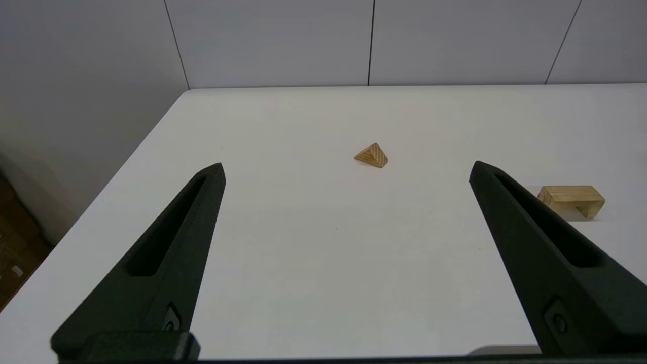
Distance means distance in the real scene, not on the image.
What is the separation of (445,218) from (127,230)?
38.4 cm

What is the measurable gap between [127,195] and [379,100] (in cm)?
47.1

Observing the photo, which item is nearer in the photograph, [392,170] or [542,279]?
[542,279]

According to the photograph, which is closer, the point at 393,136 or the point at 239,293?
the point at 239,293

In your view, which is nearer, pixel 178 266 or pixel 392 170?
pixel 178 266

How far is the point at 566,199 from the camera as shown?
379mm

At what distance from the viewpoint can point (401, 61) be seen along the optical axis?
686 millimetres

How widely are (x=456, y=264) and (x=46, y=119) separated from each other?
951mm

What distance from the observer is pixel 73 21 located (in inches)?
25.32

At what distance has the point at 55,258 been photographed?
357 mm

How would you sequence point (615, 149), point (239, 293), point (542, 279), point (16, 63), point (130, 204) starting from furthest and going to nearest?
point (16, 63), point (615, 149), point (130, 204), point (239, 293), point (542, 279)

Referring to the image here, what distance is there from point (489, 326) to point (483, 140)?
336mm

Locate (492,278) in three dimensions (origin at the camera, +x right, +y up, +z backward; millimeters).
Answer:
(173, -99, -330)

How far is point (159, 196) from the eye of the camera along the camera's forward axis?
1.429ft

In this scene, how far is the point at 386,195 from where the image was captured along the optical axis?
43.3cm

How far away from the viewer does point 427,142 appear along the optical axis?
0.532m

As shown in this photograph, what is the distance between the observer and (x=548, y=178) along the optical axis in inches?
17.96

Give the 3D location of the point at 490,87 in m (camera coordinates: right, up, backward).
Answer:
(0.358, 0.202, -0.697)

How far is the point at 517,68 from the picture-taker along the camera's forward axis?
2.269 feet

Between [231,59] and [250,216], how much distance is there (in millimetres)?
423

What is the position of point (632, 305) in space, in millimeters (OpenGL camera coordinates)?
(61, -24, -63)

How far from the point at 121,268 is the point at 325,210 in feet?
1.125

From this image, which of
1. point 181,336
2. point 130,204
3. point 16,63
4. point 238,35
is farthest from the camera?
point 16,63
